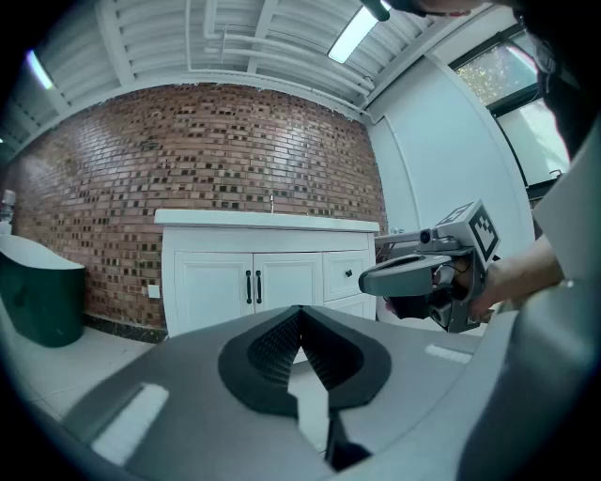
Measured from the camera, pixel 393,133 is 1349 millimetres away.
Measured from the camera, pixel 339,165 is 1384 millimetres away.
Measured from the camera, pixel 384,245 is 1320 millimetres away.
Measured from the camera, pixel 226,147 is 953 millimetres away.
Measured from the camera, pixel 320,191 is 1247 millimetres away.
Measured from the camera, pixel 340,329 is 70 millimetres away.
